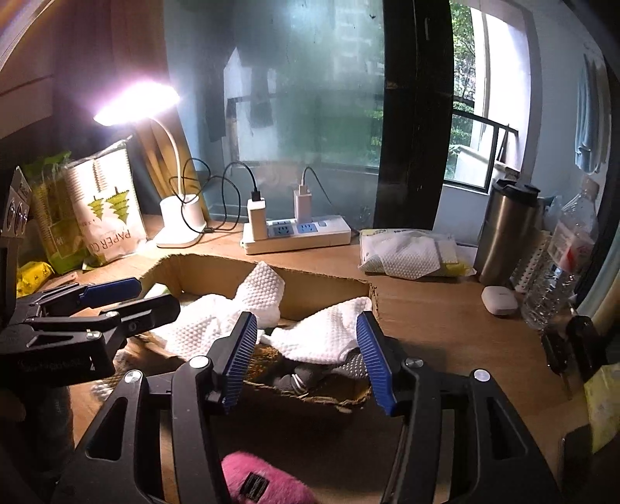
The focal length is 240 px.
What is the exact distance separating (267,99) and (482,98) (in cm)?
253.9

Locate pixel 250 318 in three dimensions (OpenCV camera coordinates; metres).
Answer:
(-0.028, 0.032, 0.113)

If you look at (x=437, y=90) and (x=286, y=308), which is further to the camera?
(x=437, y=90)

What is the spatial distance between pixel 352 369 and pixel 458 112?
2.074 metres

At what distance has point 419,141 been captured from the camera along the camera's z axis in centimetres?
39.8

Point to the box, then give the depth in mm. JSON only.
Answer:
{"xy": [326, 287], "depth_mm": 244}

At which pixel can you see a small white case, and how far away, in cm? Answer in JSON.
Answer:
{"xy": [500, 300], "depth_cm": 25.0}

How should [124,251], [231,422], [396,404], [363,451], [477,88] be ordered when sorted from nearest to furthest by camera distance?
1. [396,404]
2. [363,451]
3. [231,422]
4. [124,251]
5. [477,88]

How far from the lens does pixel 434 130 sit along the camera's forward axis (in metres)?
0.369

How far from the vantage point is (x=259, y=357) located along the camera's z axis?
0.608 feet

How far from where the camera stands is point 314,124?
1.523 feet

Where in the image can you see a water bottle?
(562, 256)

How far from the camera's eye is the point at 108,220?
32.9 cm

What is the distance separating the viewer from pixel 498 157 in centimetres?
146.7

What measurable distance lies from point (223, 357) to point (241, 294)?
169 millimetres

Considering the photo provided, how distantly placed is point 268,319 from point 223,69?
53.7 centimetres

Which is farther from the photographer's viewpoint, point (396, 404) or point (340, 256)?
point (340, 256)

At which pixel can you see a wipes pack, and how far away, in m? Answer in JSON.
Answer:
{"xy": [407, 252], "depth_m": 0.337}

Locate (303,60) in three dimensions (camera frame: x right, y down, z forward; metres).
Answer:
(-0.005, -0.405, 0.380)

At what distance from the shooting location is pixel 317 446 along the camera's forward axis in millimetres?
153

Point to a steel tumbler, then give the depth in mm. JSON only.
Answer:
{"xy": [508, 232], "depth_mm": 255}

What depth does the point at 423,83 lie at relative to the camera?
0.329 m
